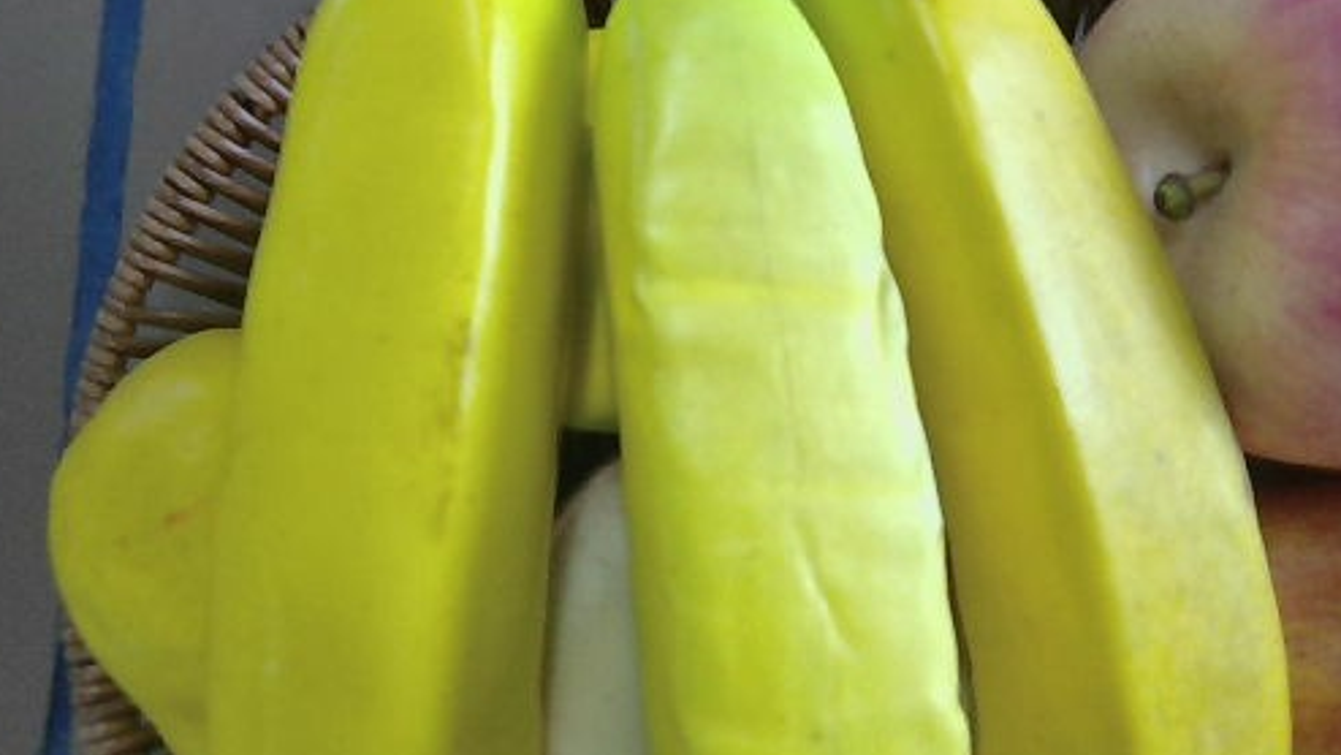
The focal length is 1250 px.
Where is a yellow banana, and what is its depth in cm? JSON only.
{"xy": [386, 495], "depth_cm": 14.8}
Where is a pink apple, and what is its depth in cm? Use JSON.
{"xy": [1339, 74], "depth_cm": 16.1}
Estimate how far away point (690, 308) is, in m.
0.14
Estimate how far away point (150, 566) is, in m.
0.18
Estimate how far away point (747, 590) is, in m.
0.14
